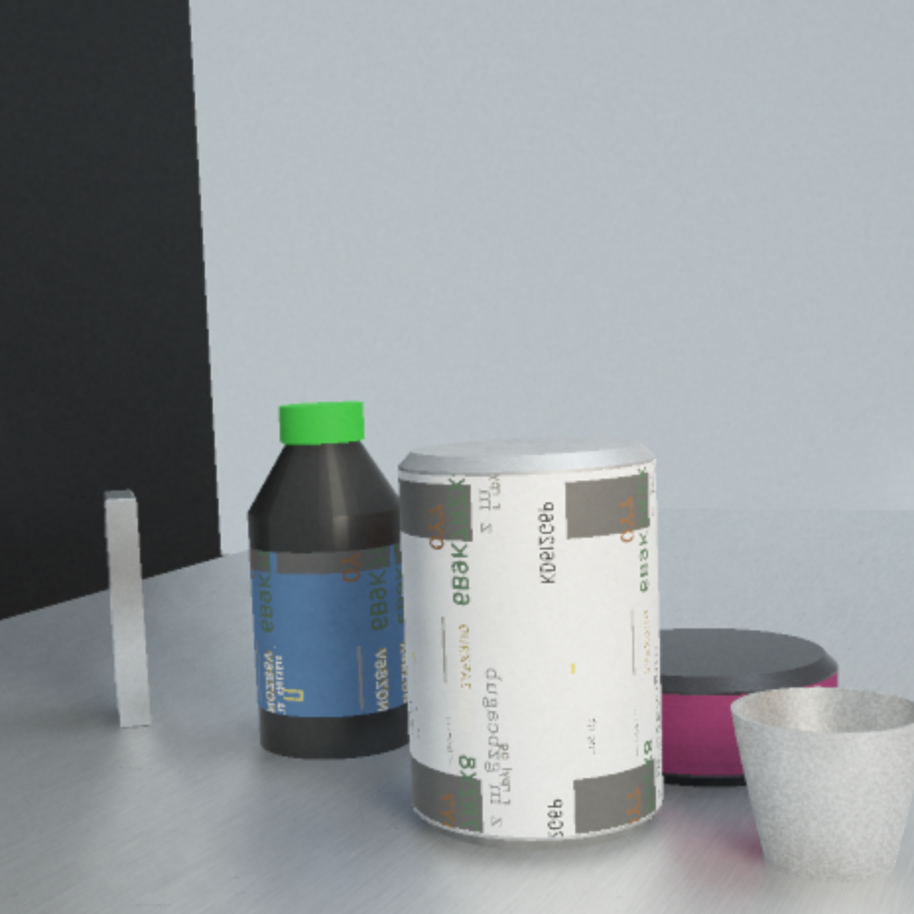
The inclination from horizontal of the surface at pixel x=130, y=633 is 90°.
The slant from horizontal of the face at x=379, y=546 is 89°.
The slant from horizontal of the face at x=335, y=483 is 58°.
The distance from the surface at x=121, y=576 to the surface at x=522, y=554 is 210 mm.
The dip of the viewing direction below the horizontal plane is 5°.
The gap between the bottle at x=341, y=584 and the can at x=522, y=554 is 48 mm.
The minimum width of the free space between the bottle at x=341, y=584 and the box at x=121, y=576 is 49 mm.
